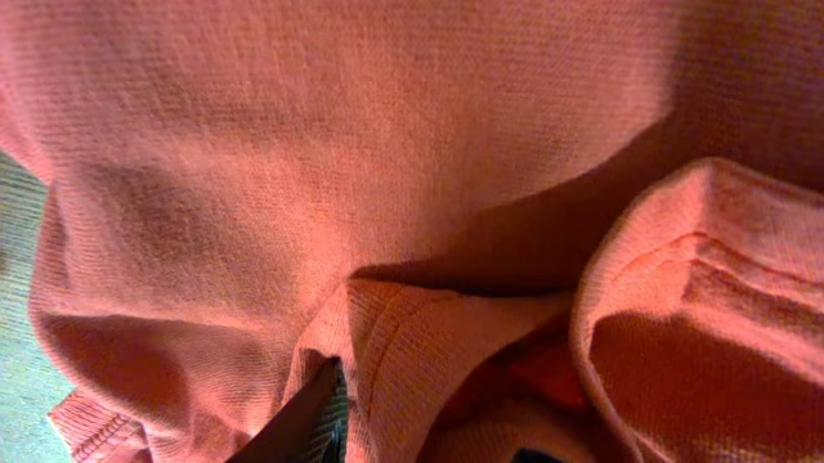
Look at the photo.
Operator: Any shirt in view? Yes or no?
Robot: Yes.
